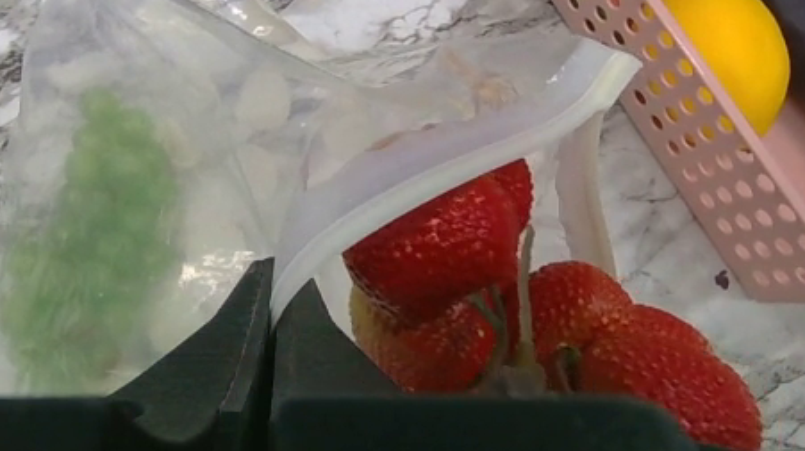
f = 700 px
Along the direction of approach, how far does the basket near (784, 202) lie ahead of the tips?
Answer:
Approx. 98mm
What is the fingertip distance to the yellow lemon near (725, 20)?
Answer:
Approx. 273mm
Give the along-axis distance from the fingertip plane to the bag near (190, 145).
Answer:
Approx. 166mm
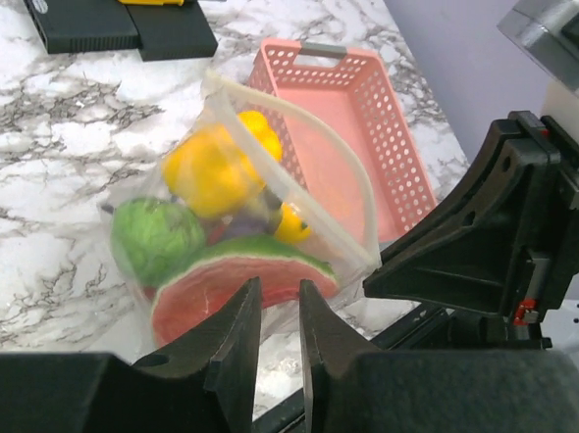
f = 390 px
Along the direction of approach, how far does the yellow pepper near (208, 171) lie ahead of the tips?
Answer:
Approx. 130mm
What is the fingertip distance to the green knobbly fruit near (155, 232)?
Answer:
Approx. 160mm
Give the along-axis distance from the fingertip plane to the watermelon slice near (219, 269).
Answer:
Approx. 59mm
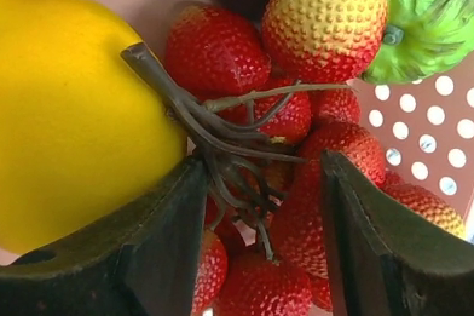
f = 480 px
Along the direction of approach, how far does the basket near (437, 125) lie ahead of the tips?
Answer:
Approx. 52mm
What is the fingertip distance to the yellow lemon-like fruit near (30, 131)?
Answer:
Approx. 68mm
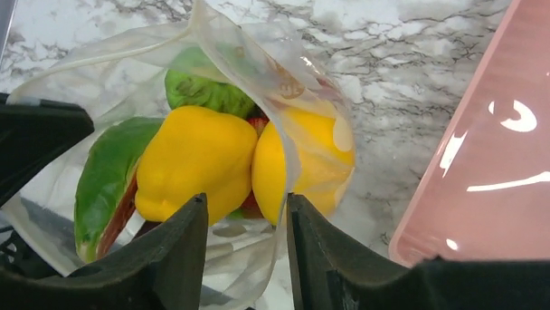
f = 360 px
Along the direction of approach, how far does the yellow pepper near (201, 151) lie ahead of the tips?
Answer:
Approx. 55mm
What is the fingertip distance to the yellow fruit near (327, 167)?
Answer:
Approx. 97mm
